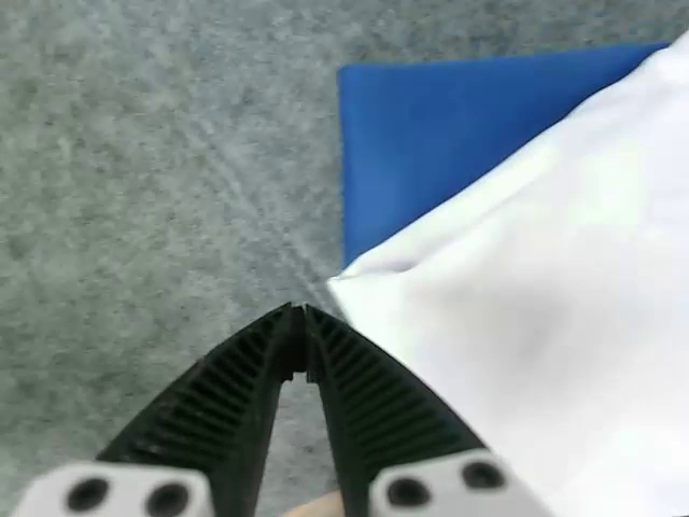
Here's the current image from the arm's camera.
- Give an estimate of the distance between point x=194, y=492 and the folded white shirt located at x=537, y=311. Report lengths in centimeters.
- 12.4 cm.
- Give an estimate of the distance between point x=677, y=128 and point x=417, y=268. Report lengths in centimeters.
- 8.8 cm.
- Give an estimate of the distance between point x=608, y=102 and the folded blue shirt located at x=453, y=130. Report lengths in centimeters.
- 4.9 cm.
